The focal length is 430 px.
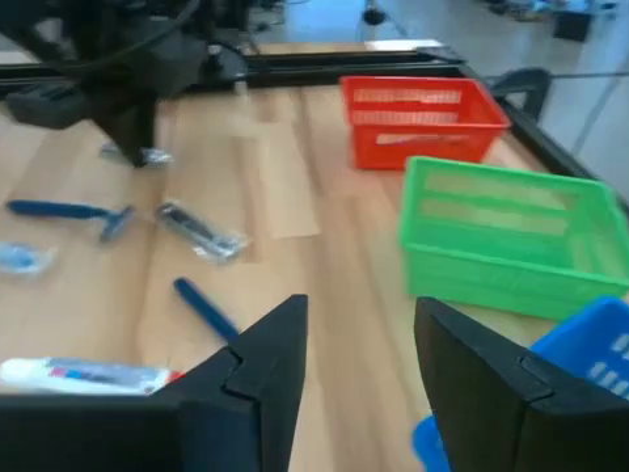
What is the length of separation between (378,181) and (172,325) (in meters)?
0.233

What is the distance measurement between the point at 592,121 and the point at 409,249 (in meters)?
2.670

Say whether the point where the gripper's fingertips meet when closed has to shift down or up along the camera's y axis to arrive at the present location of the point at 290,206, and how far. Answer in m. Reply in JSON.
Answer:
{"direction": "up", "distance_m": 0.045}

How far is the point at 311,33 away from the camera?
10.277 feet

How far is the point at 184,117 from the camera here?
1.679 feet

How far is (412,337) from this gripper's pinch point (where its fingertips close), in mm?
185

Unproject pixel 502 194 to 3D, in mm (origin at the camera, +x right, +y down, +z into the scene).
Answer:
(155, -34, 346)

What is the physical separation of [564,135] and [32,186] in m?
2.495

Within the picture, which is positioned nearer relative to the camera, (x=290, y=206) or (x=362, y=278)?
(x=362, y=278)

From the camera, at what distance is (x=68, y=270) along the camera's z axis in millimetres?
324

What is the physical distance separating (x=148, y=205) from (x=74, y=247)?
0.070 metres

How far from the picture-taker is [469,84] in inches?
18.34

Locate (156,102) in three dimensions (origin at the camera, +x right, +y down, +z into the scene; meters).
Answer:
(-0.146, -0.123, 0.401)

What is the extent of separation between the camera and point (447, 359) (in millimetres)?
83

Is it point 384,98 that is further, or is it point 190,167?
point 384,98

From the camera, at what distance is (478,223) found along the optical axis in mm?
362

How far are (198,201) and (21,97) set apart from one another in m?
0.147

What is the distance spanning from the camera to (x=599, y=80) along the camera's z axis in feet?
9.234

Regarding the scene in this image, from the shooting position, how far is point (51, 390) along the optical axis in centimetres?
23.3

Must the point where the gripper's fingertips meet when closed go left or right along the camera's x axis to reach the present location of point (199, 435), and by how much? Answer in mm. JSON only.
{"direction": "left", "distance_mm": 25}

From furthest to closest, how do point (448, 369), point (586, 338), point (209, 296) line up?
point (209, 296) > point (586, 338) > point (448, 369)

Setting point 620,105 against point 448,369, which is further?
point 620,105

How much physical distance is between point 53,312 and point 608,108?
3.045m

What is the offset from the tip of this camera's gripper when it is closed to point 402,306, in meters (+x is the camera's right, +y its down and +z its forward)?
(0.048, 0.031, 0.192)

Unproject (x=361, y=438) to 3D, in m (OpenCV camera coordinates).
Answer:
(0.025, 0.111, 0.231)

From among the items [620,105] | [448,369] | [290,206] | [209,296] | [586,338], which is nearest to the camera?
[448,369]

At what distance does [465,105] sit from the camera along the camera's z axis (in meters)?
0.475
